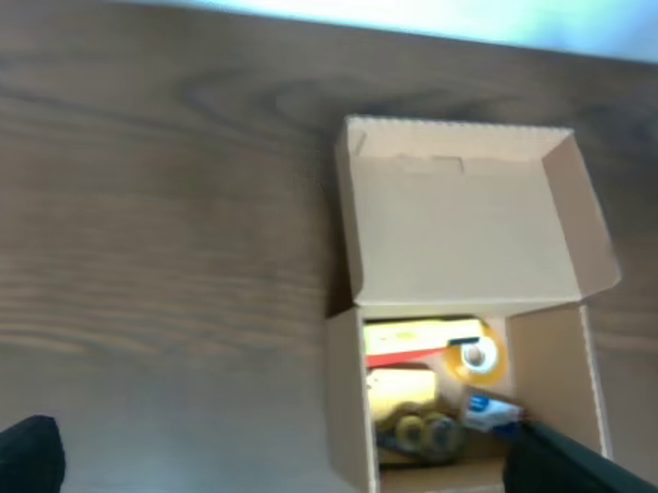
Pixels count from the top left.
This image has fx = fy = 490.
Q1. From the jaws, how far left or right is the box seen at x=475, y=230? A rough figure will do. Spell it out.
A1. right: sixteen centimetres

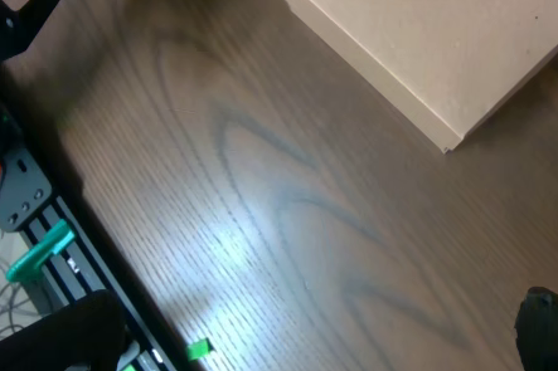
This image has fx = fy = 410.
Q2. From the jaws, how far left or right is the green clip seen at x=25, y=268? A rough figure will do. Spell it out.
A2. left: twenty-seven centimetres

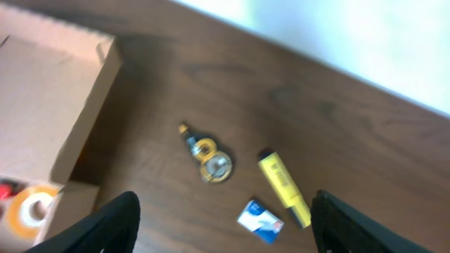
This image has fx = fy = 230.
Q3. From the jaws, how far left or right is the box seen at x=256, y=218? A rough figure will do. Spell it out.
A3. right: four centimetres

